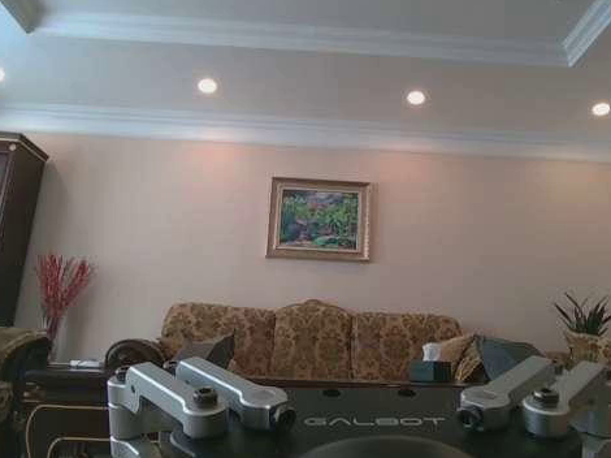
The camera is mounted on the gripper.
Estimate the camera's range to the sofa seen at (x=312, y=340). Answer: Maybe 344 centimetres.
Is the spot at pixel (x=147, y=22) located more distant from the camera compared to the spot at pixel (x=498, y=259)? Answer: no
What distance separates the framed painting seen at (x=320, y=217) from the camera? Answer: The framed painting seen at (x=320, y=217) sits about 398 centimetres away.
